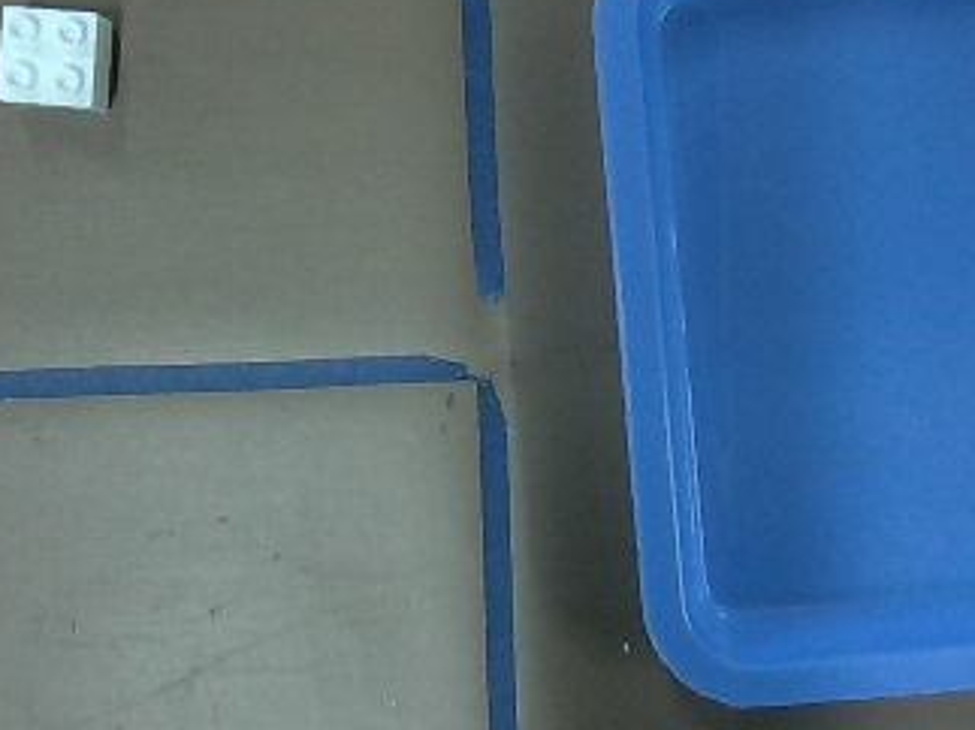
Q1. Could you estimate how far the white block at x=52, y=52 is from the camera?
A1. The depth of the white block at x=52, y=52 is 18.5 in.

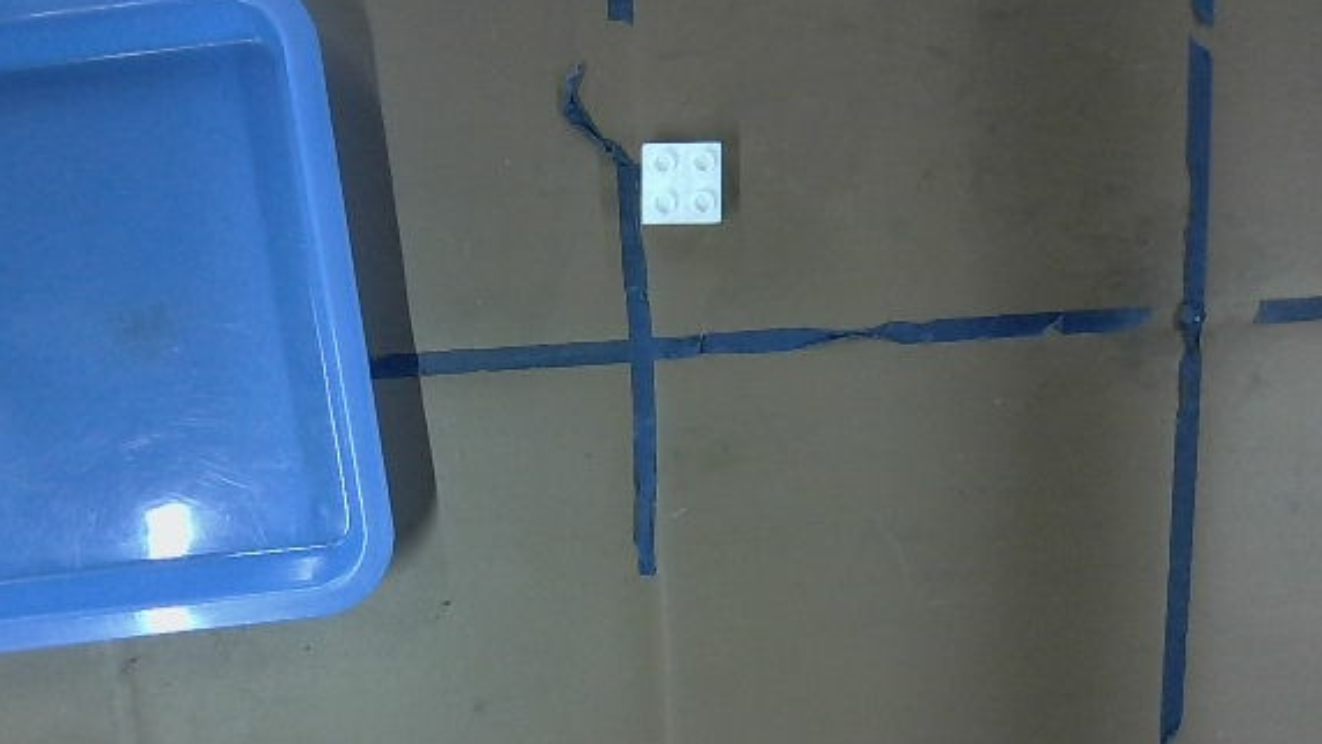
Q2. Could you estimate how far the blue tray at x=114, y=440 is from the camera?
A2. The depth of the blue tray at x=114, y=440 is 18.6 in.

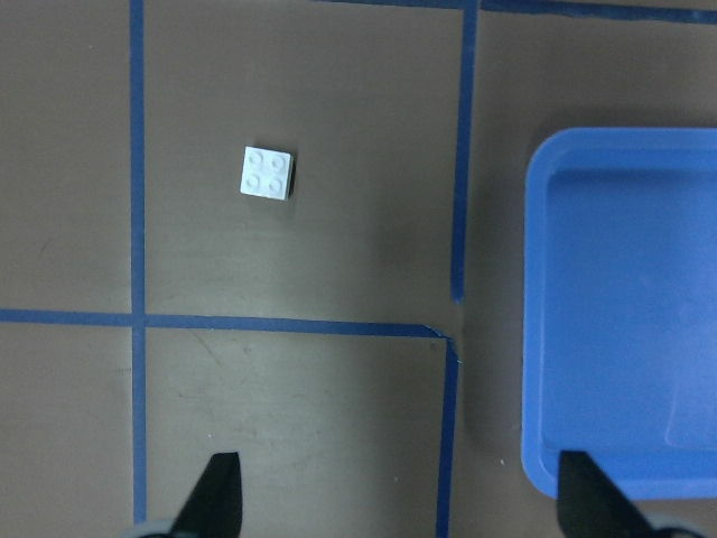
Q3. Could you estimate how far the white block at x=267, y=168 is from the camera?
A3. The depth of the white block at x=267, y=168 is 14.6 in.

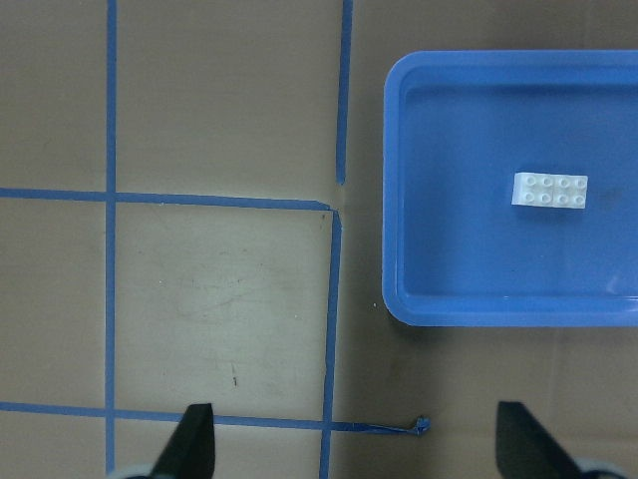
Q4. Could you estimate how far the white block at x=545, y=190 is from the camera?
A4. The depth of the white block at x=545, y=190 is 17.9 in.

